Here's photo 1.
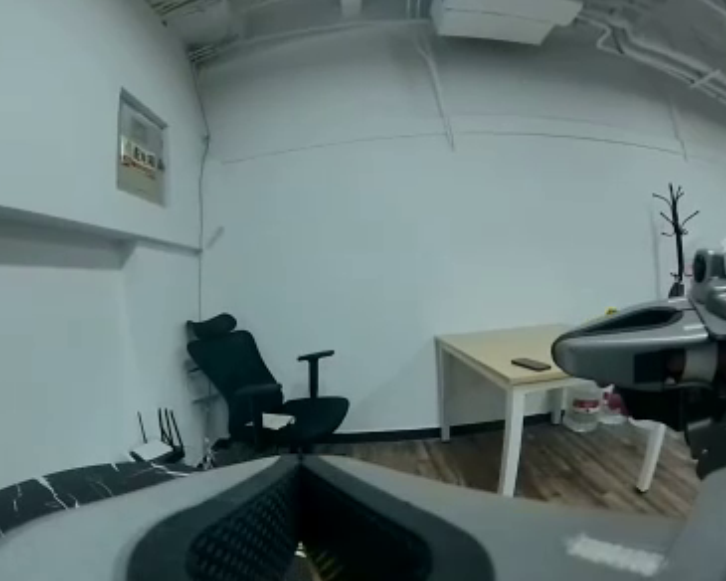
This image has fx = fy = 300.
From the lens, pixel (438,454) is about 1.79 metres away.
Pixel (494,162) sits 2.06 metres from the camera.
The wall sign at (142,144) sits 1.23 metres from the camera.
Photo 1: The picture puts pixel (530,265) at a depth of 2.07 metres.
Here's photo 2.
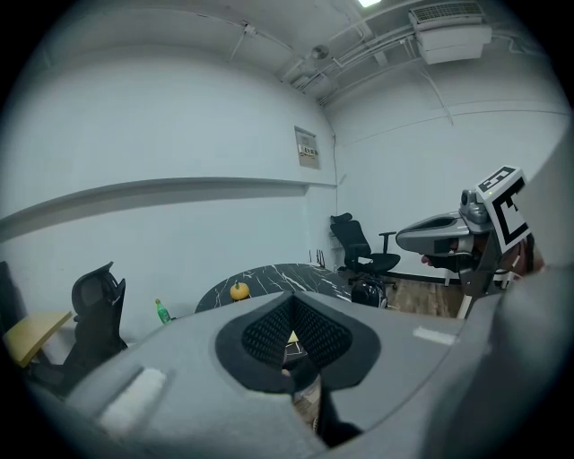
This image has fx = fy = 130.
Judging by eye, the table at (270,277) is 0.84 metres from the camera.
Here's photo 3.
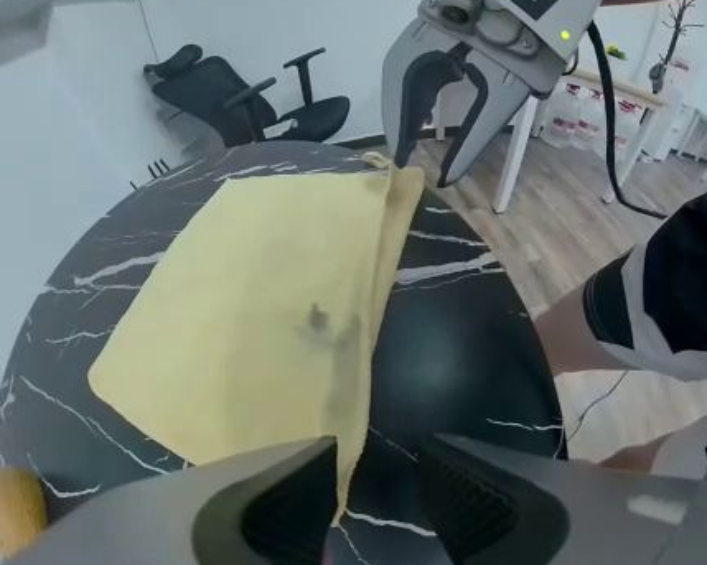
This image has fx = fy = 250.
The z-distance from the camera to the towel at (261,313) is 0.17 metres.
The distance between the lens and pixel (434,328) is 0.14 metres.
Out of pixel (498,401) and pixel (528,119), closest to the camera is pixel (498,401).
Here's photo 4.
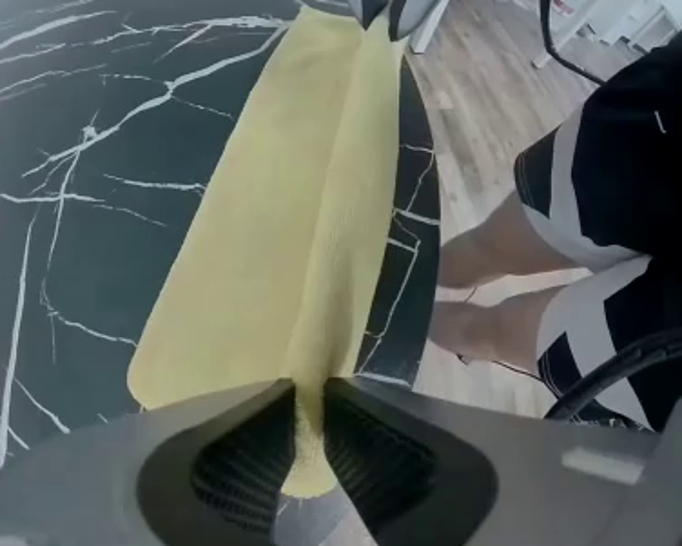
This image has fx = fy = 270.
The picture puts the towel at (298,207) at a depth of 0.14 metres.
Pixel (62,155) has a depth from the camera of 0.11 metres.
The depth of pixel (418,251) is 0.14 metres.
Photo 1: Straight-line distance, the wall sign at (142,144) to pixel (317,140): 1.13 metres.
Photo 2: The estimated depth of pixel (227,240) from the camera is 1.13 metres.
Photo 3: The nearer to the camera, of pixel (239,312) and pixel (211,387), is pixel (211,387).
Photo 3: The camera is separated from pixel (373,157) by 0.28 metres.
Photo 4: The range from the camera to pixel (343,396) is 0.10 metres.
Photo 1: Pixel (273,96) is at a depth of 1.94 metres.
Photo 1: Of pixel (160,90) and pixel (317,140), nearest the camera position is pixel (160,90).
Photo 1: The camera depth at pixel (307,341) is 1.94 metres.
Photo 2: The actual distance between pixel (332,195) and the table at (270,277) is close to 1.64 metres.
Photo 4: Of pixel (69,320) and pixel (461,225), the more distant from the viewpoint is pixel (461,225).
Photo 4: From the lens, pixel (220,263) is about 0.12 metres away.
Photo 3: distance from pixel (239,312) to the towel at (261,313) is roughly 0.02 metres
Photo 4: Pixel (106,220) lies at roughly 0.11 metres from the camera.
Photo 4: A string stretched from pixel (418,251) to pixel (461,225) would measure 0.93 metres.
